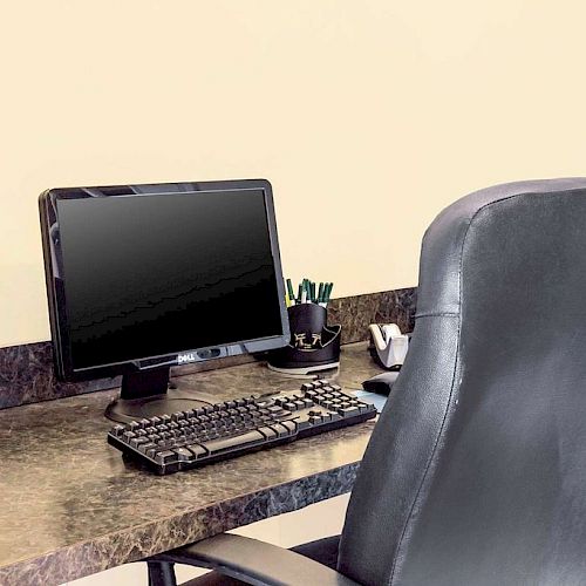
(1) Measure the width of the computer monitor from the image.
[1] 11 cm
[2] 21 cm
[3] 78 cm
[4] 40 cm
Solution: [4]
(2) will need to grip the black pen holder, how wide is it
[1] 22 cm
[2] 13 cm
[3] 8 cm
Solution: [2]
